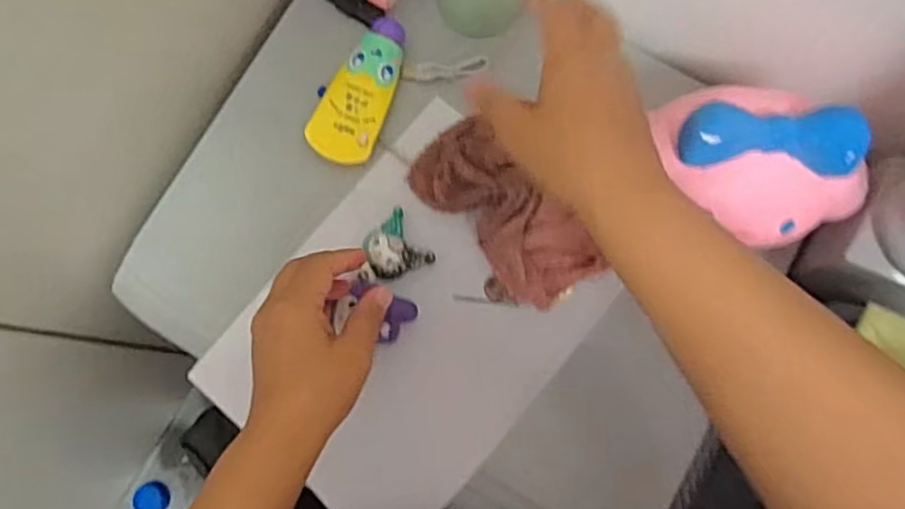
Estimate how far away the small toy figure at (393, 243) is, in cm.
52.2
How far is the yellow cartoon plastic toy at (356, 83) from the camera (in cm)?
54.2
